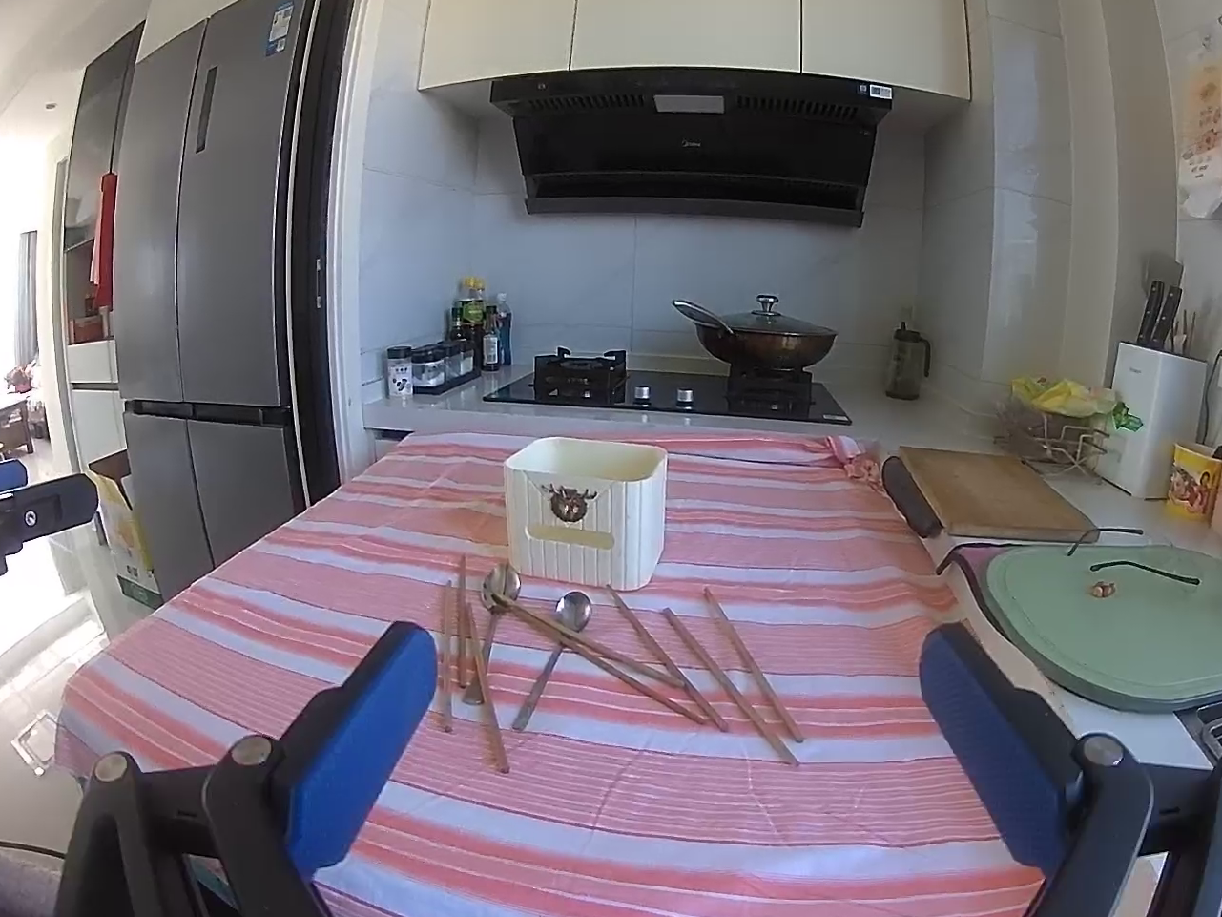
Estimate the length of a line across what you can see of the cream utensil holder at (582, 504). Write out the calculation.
Real size ≈ 17.1 cm
Edges: (505, 506), (663, 520)
Size in the image = sqrt((663 - 505)^2 + (520 - 506)^2) = 159 px
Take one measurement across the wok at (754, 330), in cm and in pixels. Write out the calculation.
Real size ≈ 30.6 cm
Edges: (696, 328), (836, 335)
Size in the image = sqrt((836 - 696)^2 + (335 - 328)^2) = 140 px
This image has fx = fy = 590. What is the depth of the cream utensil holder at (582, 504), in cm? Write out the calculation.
Distance = focal length * real size / size in the image = 590 * 17.1 / 159 = 63.5 cm
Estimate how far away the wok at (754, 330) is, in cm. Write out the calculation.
Distance = focal length * real size / size in the image = 590 * 30.6 / 140 = 129.0 cm
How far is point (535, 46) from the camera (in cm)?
106.6
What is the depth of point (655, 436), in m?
1.046
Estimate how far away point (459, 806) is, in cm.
31.3
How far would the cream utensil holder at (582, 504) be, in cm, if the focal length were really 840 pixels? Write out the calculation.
Distance = focal length * real size / size in the image = 840 * 17.1 / 159 = 90.3 cm
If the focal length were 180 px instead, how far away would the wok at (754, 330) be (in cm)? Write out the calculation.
Distance = focal length * real size / size in the image = 180 * 30.6 / 140 = 39.3 cm
